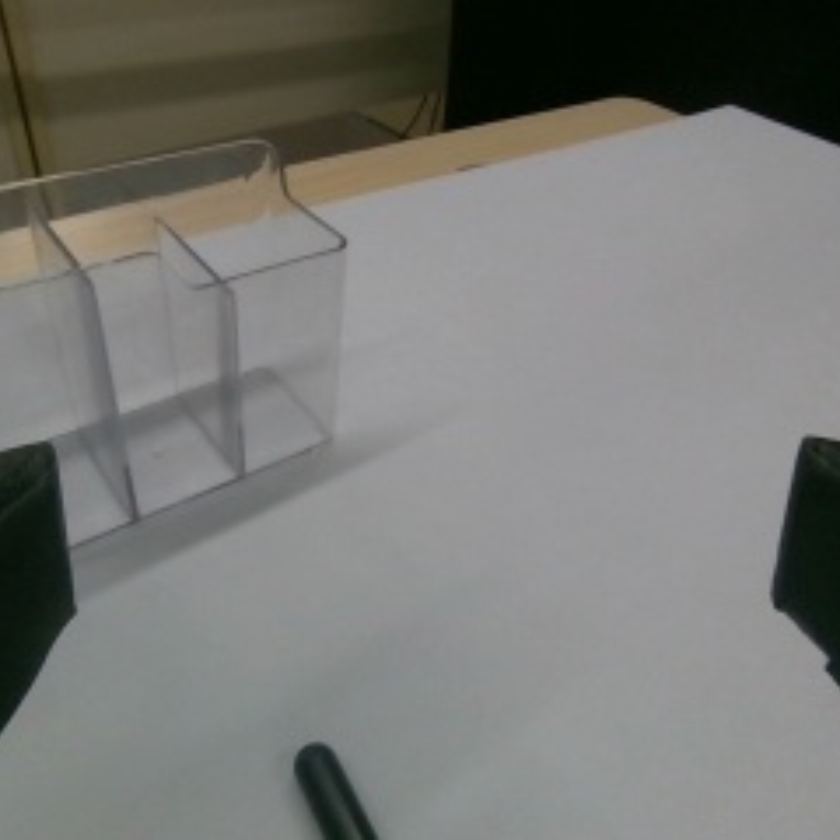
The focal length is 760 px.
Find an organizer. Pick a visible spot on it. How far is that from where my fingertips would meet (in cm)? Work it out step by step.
Where the fingertips would meet: pixel (412, 469), depth ≈ 11.4 cm
Organizer: pixel (120, 288), depth ≈ 20.3 cm
Ahead = object depth − fingertip depth = 20.3 − 11.4 = 8.9 cm
Right of the fingertips ≈ -7.0 cm
Down from the fingertips ≈ -4.2 cm
Distance = √(ahead² + right² + down²) = √(8.9² + (-7.0)² + (-4.2)²) = 12.1 cm
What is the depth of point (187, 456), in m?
0.254
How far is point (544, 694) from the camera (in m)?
0.222
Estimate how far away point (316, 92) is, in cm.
169.5
